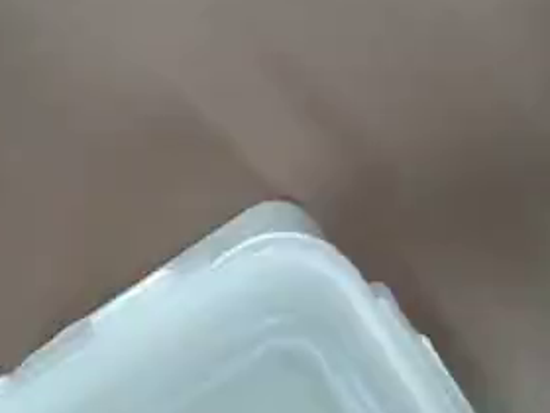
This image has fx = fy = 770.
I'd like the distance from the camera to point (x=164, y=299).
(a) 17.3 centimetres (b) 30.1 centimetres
a
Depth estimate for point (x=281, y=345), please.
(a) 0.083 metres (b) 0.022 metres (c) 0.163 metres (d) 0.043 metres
c
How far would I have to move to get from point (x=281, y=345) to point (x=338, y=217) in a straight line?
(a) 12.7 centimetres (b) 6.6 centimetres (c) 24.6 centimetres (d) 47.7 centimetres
a
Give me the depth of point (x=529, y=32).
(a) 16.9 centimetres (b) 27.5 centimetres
b
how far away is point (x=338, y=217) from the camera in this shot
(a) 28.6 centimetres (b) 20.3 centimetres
a
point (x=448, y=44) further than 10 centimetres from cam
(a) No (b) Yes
b
